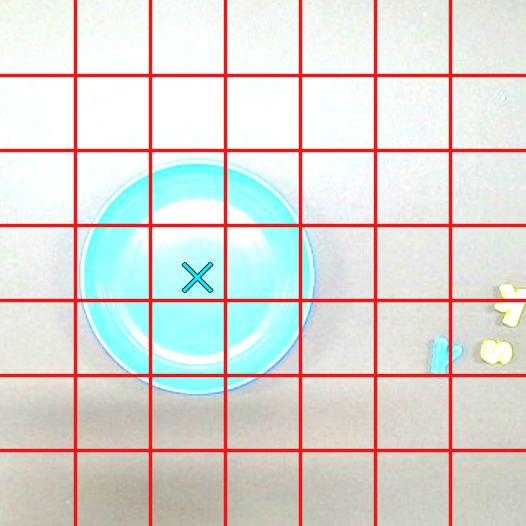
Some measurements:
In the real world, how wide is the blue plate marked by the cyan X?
My estimate is 200 mm.

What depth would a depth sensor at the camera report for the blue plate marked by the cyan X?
Maybe 561 mm.

